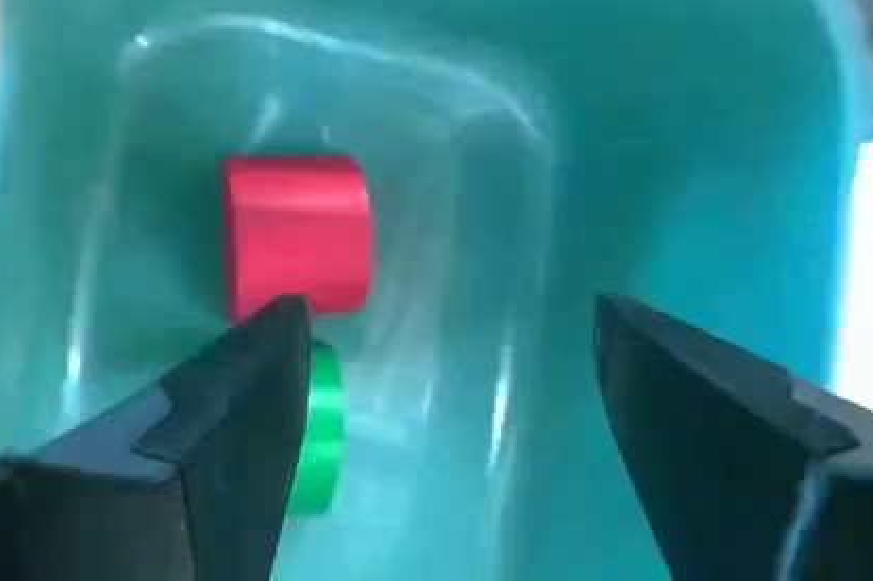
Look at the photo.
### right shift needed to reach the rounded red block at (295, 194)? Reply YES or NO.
NO.

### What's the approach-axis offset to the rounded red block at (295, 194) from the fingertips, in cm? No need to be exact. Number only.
3

